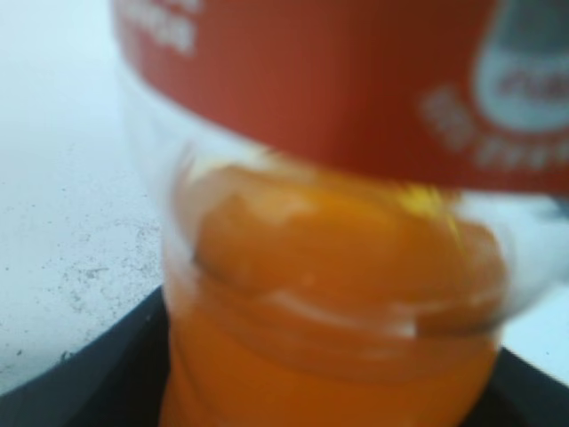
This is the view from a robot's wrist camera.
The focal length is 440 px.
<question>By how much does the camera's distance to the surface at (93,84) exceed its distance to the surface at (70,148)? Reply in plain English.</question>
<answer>From the viewpoint, the surface at (93,84) is farther than the surface at (70,148) by approximately 1.6 inches.</answer>
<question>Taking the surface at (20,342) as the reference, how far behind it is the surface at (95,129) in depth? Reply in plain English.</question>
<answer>The difference in camera distance, the surface at (95,129) minus the surface at (20,342), is 3.2 inches.</answer>
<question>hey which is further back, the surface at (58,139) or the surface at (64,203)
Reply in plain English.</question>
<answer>In terms of distance to the camera, between the surface at (58,139) and the surface at (64,203) the larger belongs to the surface at (58,139).</answer>
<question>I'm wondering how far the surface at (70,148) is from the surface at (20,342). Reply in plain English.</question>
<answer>Taking depth into account, the surface at (20,342) and the surface at (70,148) are 3.7 inches apart.</answer>
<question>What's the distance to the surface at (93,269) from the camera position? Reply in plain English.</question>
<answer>The z-distance from the camera to the surface at (93,269) is 5.6 inches.</answer>
